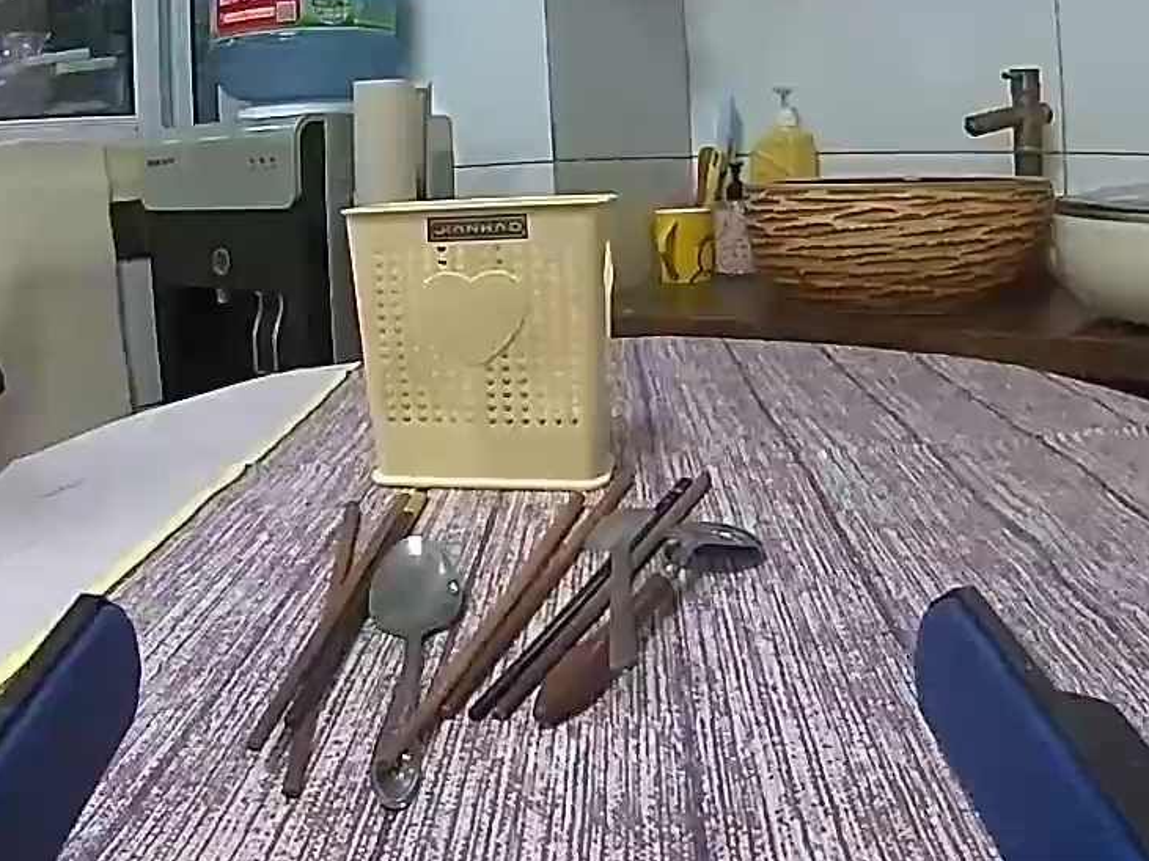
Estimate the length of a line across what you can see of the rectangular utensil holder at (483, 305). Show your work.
Actual size: about 13.1 cm
Edge pixels: (362, 342), (607, 342)
Size in the image = 607 - 362 = 245 px
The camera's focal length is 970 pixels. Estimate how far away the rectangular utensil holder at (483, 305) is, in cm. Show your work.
Depth = focal length * actual size / size in the image = 970 * 13.1 / 245 = 51.9 cm
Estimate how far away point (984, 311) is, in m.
0.948
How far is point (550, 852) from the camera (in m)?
0.223
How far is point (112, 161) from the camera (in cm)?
121.1
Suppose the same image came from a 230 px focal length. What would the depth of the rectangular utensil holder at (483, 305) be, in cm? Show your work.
Depth = focal length * actual size / size in the image = 230 * 13.1 / 245 = 12.3 cm
